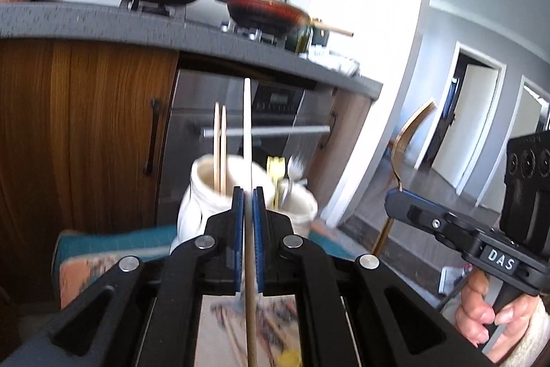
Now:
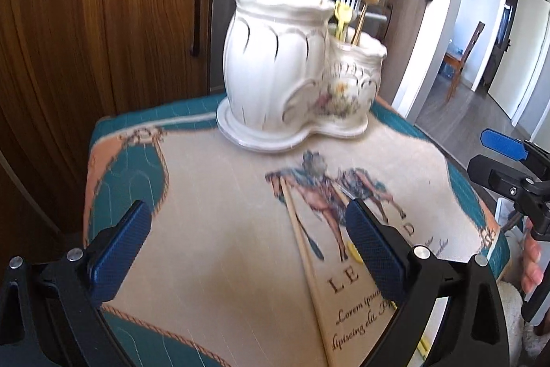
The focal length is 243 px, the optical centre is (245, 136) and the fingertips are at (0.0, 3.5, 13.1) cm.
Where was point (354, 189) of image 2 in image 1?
[282, 315]
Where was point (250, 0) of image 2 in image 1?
[206, 194]
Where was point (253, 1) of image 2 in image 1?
[205, 196]
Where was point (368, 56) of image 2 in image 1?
[298, 224]
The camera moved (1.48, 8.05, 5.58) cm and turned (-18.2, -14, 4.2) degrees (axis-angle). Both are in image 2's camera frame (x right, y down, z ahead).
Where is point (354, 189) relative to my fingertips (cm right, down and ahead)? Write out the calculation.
Same point in image 1: (282, 315)
Lens distortion: too large to triangulate
Depth by eye ≈ 22.1 cm
Right of the camera ≈ 10.9 cm
Down from the camera ≈ 5.3 cm
Offset = (right, down, depth) − fingertips = (10.9, 5.3, 22.1) − (0.0, 3.5, 13.1) = (10.9, 1.8, 9.0) cm
Would closing now pinch that exact spot? no
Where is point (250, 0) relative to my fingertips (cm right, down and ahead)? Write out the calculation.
Same point in image 1: (206, 194)
Lens distortion: too large to triangulate
Depth by eye ≈ 15.5 cm
Right of the camera ≈ 0.3 cm
Down from the camera ≈ -9.7 cm
Offset = (right, down, depth) − fingertips = (0.3, -9.7, 15.5) − (0.0, 3.5, 13.1) = (0.3, -13.2, 2.4) cm
Would closing now pinch that exact spot? no
